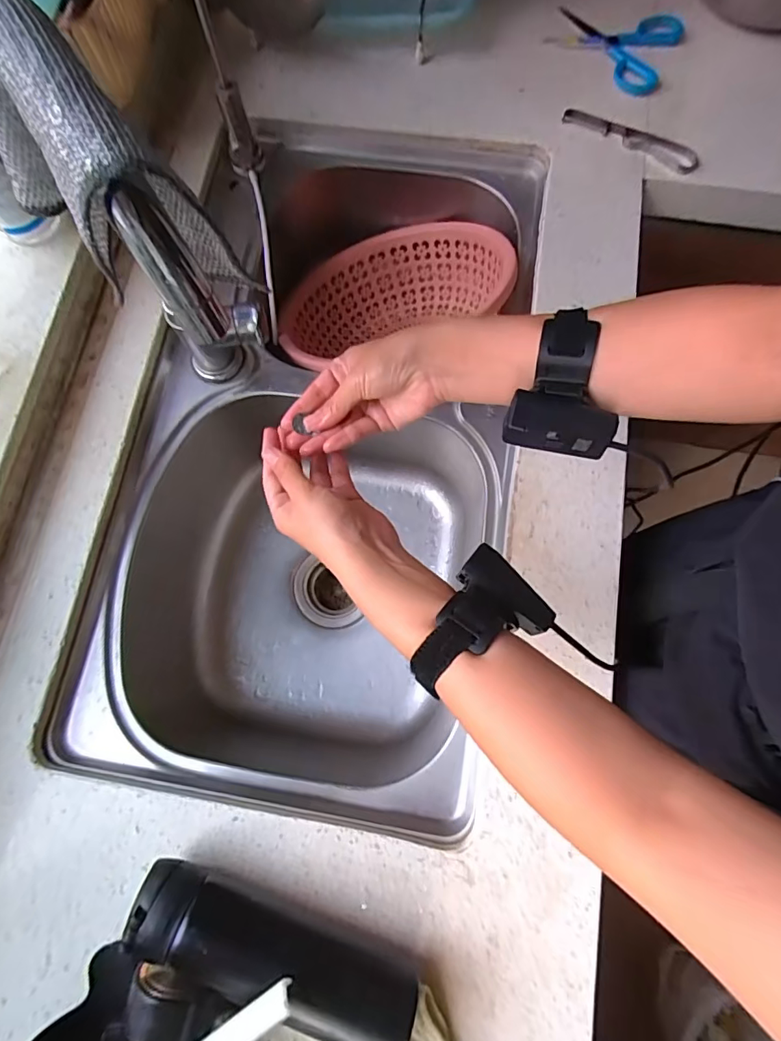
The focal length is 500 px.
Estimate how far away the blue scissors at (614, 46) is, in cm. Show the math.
Edges: (559, 8), (685, 35)
Physical size across the line of sight ≈ 15.7 cm
Size in the image = √((685 - 559)² + (35 - 8)²) = 129 px
Distance from the camera = focal length × physical size / size in the image = 500 × 15.7 / 129 = 60.9 cm
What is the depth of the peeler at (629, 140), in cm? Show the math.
Edges: (565, 110), (697, 168)
Physical size across the line of sight ≈ 17.1 cm
Size in the image = √((697 - 565)² + (168 - 110)²) = 144 px
Distance from the camera = focal length × physical size / size in the image = 500 × 17.1 / 144 = 59.4 cm
